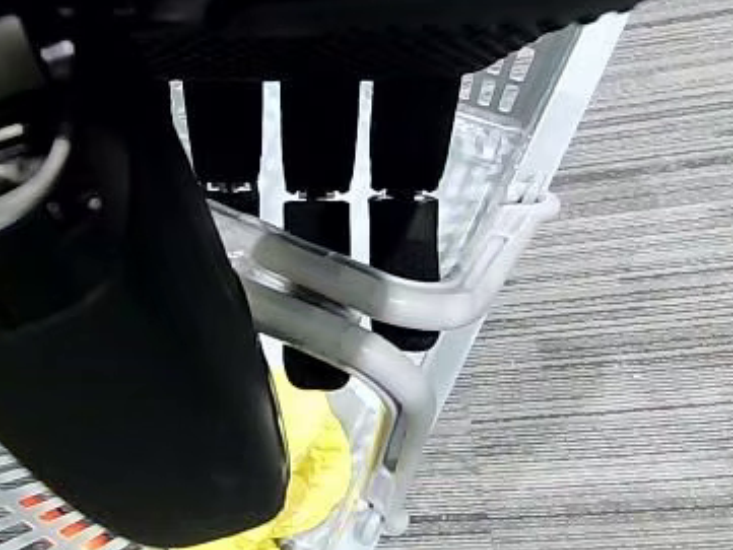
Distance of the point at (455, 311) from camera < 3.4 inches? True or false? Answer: False.
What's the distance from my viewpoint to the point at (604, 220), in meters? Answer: 0.732
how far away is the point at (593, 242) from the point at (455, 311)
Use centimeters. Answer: 64.8
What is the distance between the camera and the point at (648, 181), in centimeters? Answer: 75.3
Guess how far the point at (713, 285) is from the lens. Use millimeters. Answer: 694
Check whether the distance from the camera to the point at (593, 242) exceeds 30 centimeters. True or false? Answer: True.
